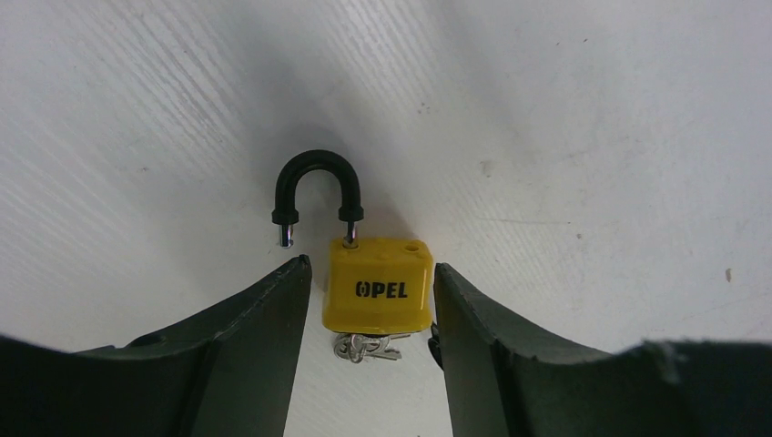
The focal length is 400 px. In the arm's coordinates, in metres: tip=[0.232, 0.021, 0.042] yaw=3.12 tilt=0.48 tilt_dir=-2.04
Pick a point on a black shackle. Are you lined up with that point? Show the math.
Black shackle: at (314, 159)
Going straight down, the gripper lands at: (363, 249)
Error right in the picture ≈ -0.017 m
Error up in the picture ≈ 0.037 m
Picture right, in the arm's axes = (cos(yaw), sin(yaw)) = (cos(3.12), sin(3.12)) = (-1.000, 0.022)
Picture up, in the arm's axes = (-sin(yaw), cos(yaw)) = (-0.022, -1.000)
Move = error right · picture right + error up · picture up = -0.017 · (-1.000, 0.022) + 0.037 · (-0.022, -1.000) = (0.016, -0.037) m
Target = tip + move = (0.232, 0.021) + (0.016, -0.037) = (0.248, -0.016) m
Distance to move = √(0.016² + (-0.037)²) = 0.040 m
Lined up (within 0.02 m)? 0.040 ≥ 0.02, so no
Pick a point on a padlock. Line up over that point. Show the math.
Padlock: at (376, 298)
Going straight down, the gripper lands at: (363, 249)
Error right in the picture ≈ 0.003 m
Error up in the picture ≈ -0.020 m
Picture right, in the arm's axes = (cos(yaw), sin(yaw)) = (cos(3.12), sin(3.12)) = (-1.000, 0.022)
Picture up, in the arm's axes = (-sin(yaw), cos(yaw)) = (-0.022, -1.000)
Move = error right · picture right + error up · picture up = 0.003 · (-1.000, 0.022) + (-0.020) · (-0.022, -1.000) = (-0.003, 0.020) m
Target = tip + move = (0.232, 0.021) + (-0.003, 0.020) = (0.229, 0.041) m
Distance to move = √((-0.003)² + 0.020²) = 0.02022 m
Already lined up (within 0.02 m)? 0.02022 ≥ 0.02, so no
